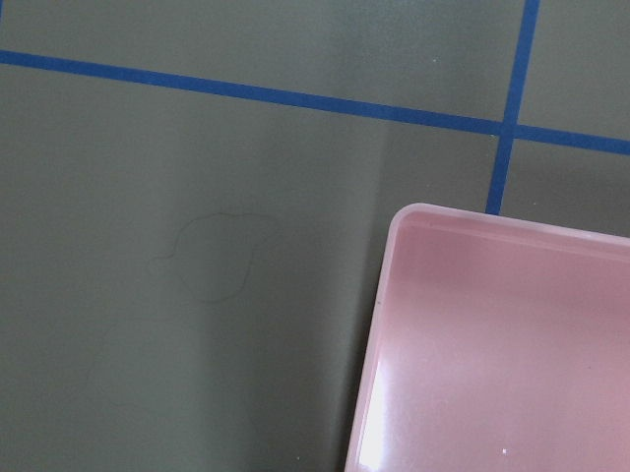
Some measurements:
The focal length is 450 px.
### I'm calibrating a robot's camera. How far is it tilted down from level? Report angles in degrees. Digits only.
84

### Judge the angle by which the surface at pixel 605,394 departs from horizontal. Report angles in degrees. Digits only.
1

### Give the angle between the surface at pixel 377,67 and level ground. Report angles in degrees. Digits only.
0

